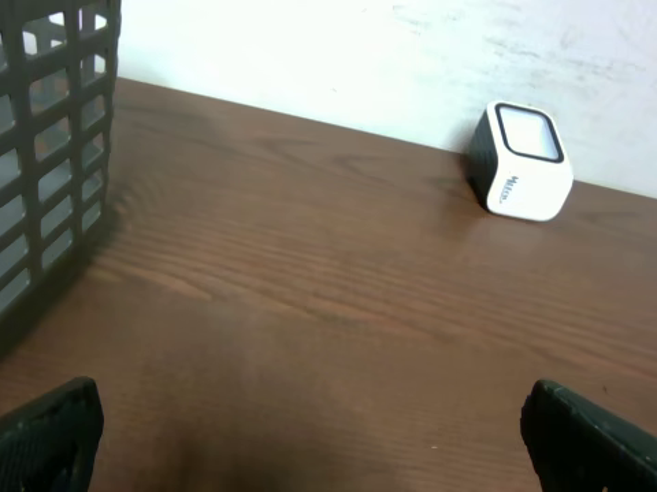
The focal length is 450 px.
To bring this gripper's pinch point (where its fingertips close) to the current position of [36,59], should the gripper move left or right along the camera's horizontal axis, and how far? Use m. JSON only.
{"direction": "left", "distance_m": 0.111}

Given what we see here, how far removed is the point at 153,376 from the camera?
0.249 metres

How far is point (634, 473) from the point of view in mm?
66

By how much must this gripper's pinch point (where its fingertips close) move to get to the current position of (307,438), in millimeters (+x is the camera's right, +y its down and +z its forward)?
(-7, 72, 148)

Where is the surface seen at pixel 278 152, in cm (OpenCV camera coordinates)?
(-5.6, -10.5, 49.5)

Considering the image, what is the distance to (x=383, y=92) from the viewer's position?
56.6 centimetres

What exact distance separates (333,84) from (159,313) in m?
0.391

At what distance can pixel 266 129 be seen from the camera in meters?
0.535

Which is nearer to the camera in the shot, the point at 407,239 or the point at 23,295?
the point at 23,295

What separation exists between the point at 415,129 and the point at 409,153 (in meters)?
0.046

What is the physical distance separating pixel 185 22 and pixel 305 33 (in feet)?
0.477

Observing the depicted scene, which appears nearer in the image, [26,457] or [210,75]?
[26,457]

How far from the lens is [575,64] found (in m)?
0.540

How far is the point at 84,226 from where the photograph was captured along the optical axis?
10.61 inches

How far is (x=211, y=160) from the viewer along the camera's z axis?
17.68 inches

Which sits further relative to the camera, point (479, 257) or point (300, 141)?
point (300, 141)

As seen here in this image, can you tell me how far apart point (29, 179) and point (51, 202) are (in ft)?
0.094

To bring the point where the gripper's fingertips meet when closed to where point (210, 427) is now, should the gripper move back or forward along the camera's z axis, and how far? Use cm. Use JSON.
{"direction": "forward", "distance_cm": 13.9}

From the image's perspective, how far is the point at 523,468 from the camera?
261 millimetres

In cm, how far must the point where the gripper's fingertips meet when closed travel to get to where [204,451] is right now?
15.9

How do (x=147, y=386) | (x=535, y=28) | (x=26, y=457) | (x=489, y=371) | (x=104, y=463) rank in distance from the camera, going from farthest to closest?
(x=535, y=28)
(x=489, y=371)
(x=147, y=386)
(x=104, y=463)
(x=26, y=457)

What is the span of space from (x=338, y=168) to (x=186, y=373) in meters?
0.306

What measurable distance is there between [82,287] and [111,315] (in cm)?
3.2

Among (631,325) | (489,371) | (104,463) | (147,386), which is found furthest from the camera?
(631,325)

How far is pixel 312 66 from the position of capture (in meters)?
0.549

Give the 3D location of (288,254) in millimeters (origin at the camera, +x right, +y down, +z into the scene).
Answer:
(-33, 7, 361)

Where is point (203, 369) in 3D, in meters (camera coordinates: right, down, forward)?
(-0.075, 0.074, 0.261)
